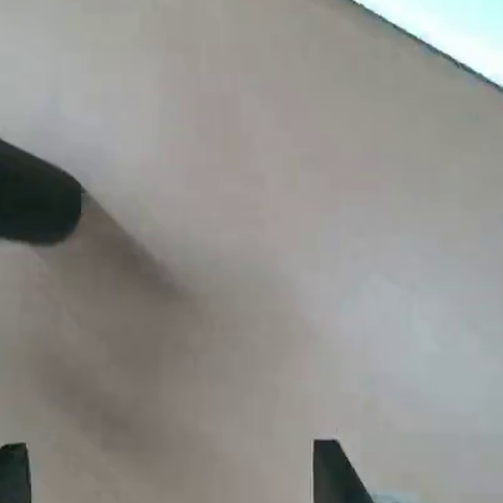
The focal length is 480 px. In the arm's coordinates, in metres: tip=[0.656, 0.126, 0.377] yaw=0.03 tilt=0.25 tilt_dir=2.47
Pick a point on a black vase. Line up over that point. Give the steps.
Black vase: pixel (5, 192)
Spot straight below the gripper: (261, 339)
Gap right in the picture ≈ -0.201 m
Gap up in the picture ≈ 0.136 m
Picture right, in the arm's axes = (cos(yaw), sin(yaw)) = (cos(0.03), sin(0.03)) = (1.000, 0.030)
Picture up, in the arm's axes = (-sin(yaw), cos(yaw)) = (-0.030, 1.000)
Move = gap right × picture right + gap up × picture up = -0.201 × (1.000, 0.030) + 0.136 × (-0.030, 1.000) = (-0.205, 0.130) m
New position = tip + move = (0.656, 0.126) + (-0.205, 0.130) = (0.451, 0.256) m
Length of the move = √((-0.205)² + 0.130²) = 0.243 m
Lined up to begin with (within 0.02 m)? 0.243 ≥ 0.02, so no
